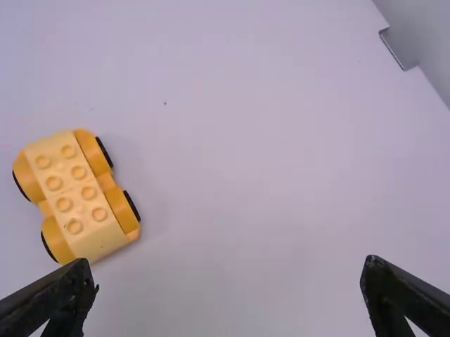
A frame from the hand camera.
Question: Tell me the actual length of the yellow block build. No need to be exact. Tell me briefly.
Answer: Somewhere around 9 cm.

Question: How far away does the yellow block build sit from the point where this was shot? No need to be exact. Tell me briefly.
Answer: 18 cm or so.

